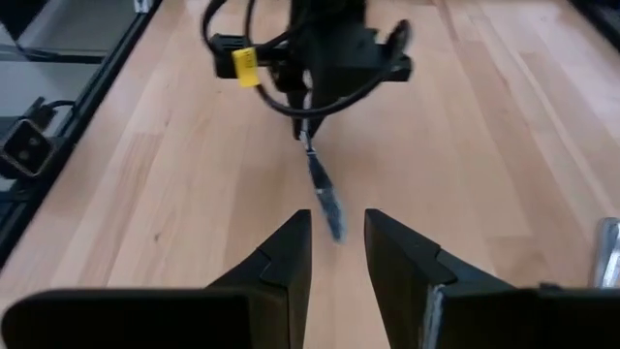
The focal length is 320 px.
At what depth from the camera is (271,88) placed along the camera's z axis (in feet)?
1.247

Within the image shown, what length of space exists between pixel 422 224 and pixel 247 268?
26.0 centimetres

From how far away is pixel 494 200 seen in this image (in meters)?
0.313

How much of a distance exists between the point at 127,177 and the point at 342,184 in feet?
0.718

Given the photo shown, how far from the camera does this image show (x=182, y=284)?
260 millimetres

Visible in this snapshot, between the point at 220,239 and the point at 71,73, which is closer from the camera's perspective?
the point at 220,239

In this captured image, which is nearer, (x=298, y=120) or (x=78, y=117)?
(x=298, y=120)

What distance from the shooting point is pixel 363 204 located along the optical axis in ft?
1.009

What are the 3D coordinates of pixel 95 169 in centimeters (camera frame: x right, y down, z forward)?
(-22.1, -0.3, 32.6)

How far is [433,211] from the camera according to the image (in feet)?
0.997

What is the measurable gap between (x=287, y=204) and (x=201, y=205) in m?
0.082

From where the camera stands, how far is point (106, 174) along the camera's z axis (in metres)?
0.322

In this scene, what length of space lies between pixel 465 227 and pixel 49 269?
1.203 ft

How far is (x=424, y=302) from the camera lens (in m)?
0.064

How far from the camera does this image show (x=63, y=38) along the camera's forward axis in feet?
6.049

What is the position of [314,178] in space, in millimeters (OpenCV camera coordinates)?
(6, 6, 320)

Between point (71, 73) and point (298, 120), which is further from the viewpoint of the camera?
point (71, 73)

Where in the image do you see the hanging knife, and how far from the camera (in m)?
(325,198), 0.307 m
